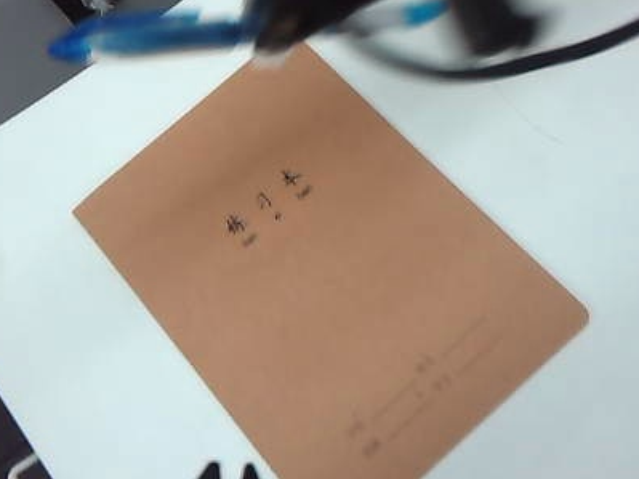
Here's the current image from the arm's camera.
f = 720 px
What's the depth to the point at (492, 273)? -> approx. 15.7 in
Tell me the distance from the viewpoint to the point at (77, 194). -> approx. 17.8 in
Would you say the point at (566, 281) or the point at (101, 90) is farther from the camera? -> the point at (101, 90)
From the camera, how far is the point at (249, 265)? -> approx. 16.5 in
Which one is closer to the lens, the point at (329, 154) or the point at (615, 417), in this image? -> the point at (615, 417)
